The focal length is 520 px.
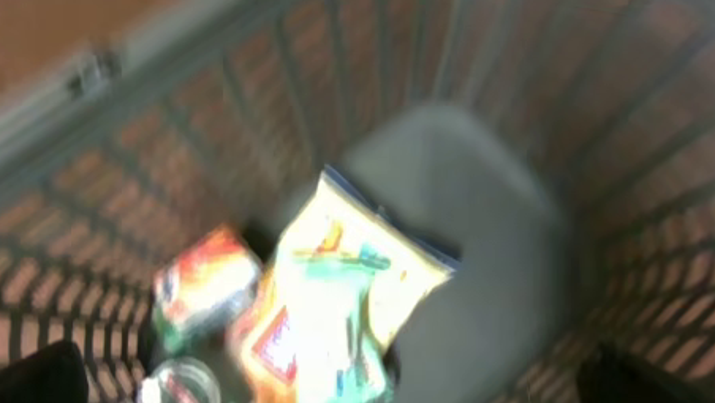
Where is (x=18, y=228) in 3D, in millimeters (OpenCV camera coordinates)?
(-163, 13, 236)

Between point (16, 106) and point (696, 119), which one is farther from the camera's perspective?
point (696, 119)

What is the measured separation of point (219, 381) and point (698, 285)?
1.045 ft

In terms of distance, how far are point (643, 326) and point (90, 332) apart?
0.366 metres

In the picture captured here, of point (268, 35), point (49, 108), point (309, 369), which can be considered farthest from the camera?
point (309, 369)

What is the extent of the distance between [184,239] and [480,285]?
24.1 centimetres

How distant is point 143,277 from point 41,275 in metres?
0.080

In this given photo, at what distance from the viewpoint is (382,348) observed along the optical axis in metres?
0.404

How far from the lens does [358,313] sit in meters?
0.400

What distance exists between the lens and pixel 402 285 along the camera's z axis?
1.336 feet

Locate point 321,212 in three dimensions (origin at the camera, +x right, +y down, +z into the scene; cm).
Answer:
(-3.0, 0.9, 42.4)

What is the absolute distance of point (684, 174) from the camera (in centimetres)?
32.9

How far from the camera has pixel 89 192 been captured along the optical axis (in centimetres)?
25.0

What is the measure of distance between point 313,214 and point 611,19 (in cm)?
24.8

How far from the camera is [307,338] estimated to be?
39.1 cm

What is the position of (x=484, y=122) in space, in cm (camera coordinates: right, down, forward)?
(11.0, -6.9, 45.4)

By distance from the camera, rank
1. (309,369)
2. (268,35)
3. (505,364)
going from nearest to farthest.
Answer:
(268,35) < (309,369) < (505,364)

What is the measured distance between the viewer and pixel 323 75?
1.024 ft

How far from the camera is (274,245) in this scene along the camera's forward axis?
0.439 meters

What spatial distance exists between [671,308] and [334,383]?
23.2 cm

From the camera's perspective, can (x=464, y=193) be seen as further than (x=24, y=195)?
Yes

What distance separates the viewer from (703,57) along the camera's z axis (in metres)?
0.273

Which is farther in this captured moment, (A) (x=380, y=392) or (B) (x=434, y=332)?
(B) (x=434, y=332)
